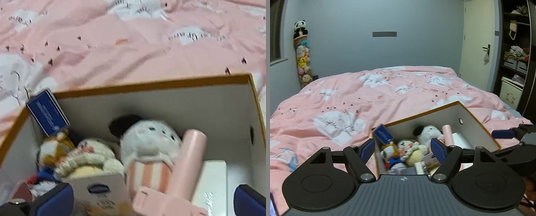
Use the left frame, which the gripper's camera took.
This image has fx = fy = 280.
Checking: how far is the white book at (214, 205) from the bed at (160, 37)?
~57.3 cm.

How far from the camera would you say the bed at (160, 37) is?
~76.4 cm.

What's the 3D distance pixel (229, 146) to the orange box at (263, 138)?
~14.0 cm.

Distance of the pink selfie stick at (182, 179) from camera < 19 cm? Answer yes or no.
No.

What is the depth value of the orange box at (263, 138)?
~22.6 cm.

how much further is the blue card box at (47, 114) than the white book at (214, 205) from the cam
~9.3 cm.

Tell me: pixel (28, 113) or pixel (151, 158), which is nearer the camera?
Pixel (151, 158).

